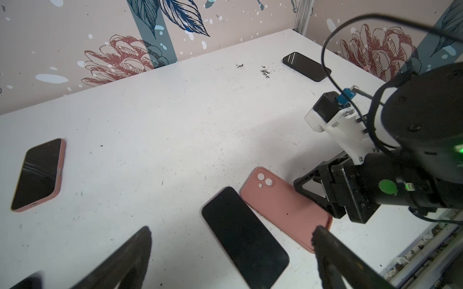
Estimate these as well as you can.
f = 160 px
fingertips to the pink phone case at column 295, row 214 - 0.23 m
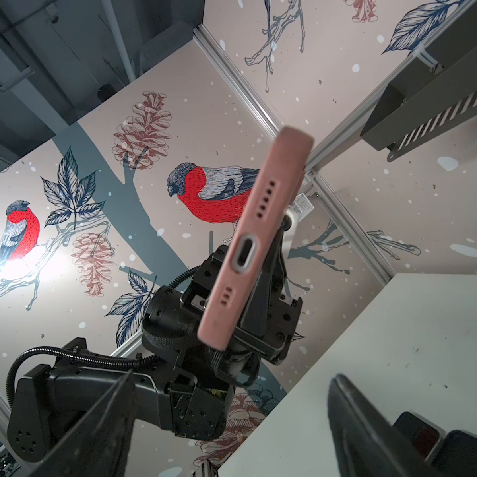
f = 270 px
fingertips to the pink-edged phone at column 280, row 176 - 0.07 m
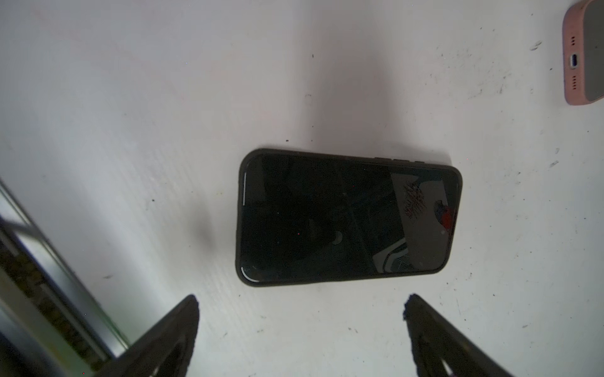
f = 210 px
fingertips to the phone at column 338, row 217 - 0.05 m
